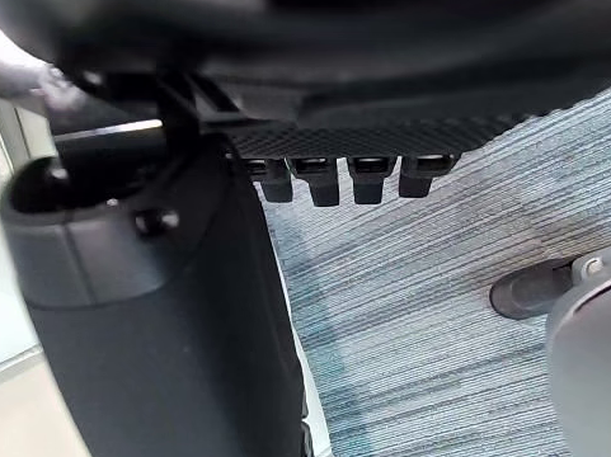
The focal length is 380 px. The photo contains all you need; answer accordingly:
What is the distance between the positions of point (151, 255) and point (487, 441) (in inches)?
23.88

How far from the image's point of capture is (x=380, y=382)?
0.575m

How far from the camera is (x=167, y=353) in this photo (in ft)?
0.168

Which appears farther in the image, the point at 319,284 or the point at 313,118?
the point at 319,284

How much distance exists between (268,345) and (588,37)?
5.9cm

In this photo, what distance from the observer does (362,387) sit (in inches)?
23.02

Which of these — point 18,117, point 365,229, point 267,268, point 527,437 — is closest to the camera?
point 267,268

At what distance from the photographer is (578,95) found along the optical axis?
0.051 meters

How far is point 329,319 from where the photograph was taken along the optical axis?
627 mm

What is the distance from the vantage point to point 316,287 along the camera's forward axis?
2.121ft

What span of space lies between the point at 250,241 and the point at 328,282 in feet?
1.921

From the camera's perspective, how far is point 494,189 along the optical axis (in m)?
0.558

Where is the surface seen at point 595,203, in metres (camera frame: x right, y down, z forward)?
(0.391, -0.034, 0.501)

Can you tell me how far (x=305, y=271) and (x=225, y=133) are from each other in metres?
0.603

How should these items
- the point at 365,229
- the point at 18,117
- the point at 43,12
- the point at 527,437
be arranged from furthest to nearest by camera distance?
the point at 365,229 > the point at 527,437 > the point at 18,117 > the point at 43,12

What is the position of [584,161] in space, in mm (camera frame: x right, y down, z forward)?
(385, -92, 516)

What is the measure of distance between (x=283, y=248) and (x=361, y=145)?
0.619 meters

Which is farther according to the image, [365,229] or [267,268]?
[365,229]

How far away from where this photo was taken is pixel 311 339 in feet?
2.078

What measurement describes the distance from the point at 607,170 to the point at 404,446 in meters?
0.481

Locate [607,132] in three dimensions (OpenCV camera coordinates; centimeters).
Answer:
(41.3, -13.1, 51.2)

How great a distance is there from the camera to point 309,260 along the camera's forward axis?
0.661m

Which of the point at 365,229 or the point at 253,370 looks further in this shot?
the point at 365,229
